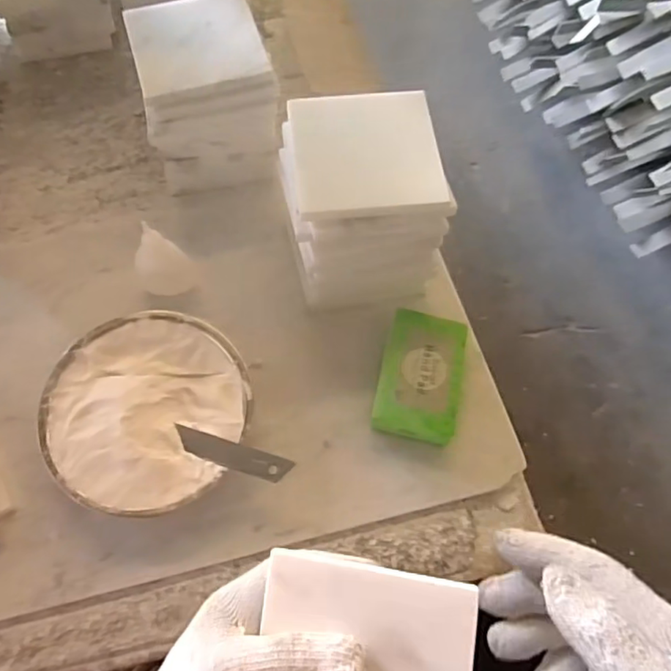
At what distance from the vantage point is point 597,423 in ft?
4.57

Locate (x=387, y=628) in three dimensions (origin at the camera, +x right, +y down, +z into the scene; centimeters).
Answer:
(2.4, 13.8, 27.2)

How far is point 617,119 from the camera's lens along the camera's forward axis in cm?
138.2

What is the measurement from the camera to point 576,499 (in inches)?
59.47

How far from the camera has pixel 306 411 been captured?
1.505 feet

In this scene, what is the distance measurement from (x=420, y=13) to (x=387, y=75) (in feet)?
0.70

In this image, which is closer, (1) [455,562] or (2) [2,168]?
(1) [455,562]

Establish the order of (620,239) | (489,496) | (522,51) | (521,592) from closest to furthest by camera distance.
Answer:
(521,592), (489,496), (620,239), (522,51)

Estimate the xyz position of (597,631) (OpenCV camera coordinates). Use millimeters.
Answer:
(113, 129, 260)

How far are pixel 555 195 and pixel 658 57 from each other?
396 millimetres

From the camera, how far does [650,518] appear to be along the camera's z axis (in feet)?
4.67

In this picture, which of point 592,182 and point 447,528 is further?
point 592,182

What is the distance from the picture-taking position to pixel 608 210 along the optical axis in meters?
1.46

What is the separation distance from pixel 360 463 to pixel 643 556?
127.9 centimetres

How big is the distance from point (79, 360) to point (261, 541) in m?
0.19

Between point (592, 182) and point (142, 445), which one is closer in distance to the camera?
point (142, 445)

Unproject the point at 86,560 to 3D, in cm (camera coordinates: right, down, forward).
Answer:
(-17.9, 16.2, 39.8)

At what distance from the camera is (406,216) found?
392mm

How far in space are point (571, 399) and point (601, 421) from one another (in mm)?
80

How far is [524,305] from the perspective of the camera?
155.9 centimetres

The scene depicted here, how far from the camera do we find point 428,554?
425mm

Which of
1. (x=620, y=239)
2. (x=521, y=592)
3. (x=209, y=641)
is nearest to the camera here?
(x=209, y=641)

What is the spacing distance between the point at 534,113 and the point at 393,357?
4.490 feet
